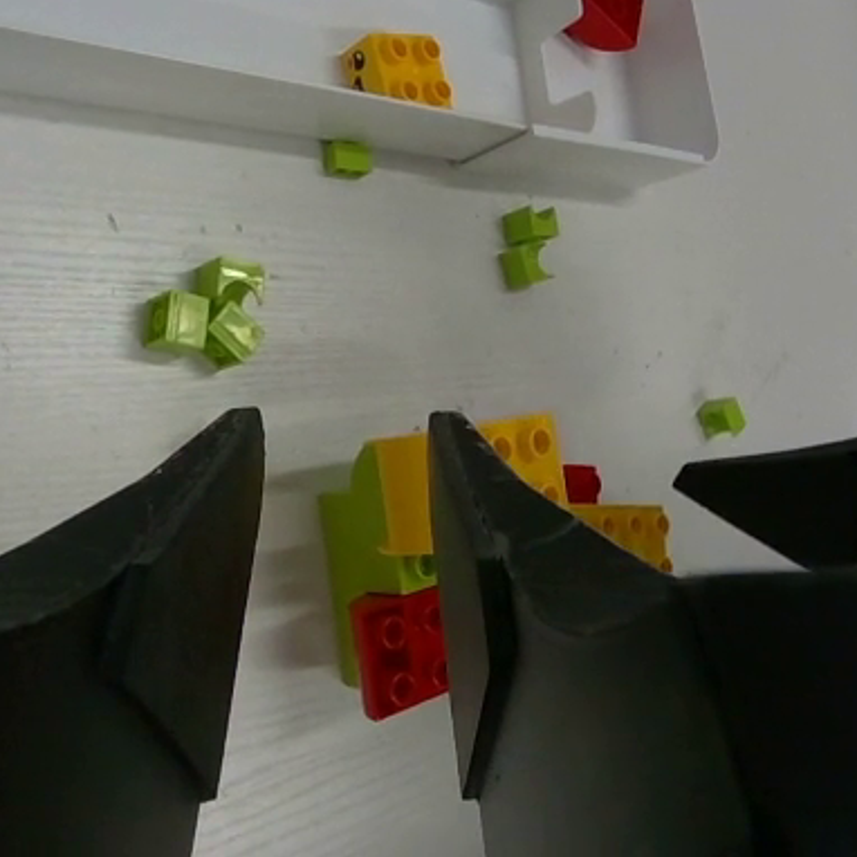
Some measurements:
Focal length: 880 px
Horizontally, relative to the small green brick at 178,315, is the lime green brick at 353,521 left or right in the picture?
right
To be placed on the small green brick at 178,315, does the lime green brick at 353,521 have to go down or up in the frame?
up
